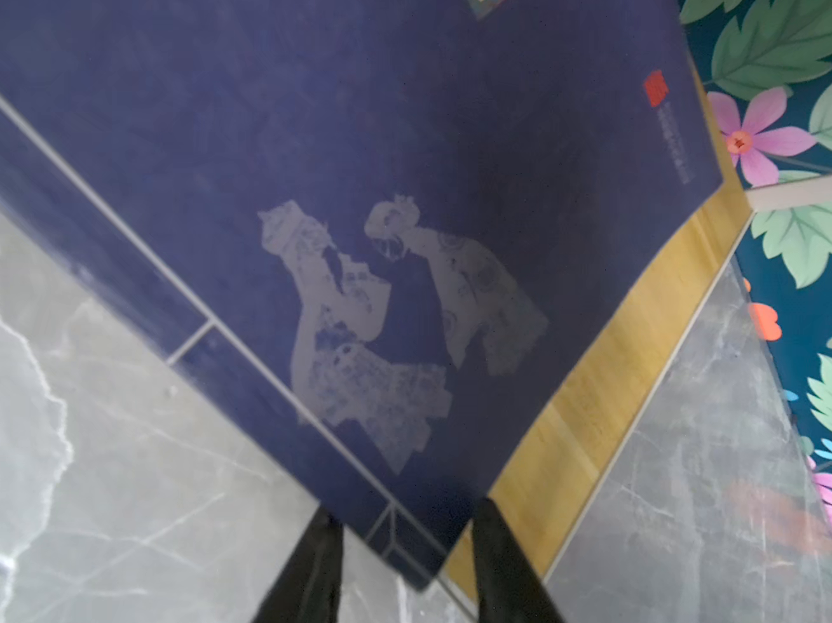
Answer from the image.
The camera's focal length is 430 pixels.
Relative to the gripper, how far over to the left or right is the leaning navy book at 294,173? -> Approximately 1.9cm left.
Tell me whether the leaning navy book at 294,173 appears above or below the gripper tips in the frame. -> In the frame, the leaning navy book at 294,173 is above the gripper tips.
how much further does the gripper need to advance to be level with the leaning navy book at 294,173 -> About 1.7cm along the axis.
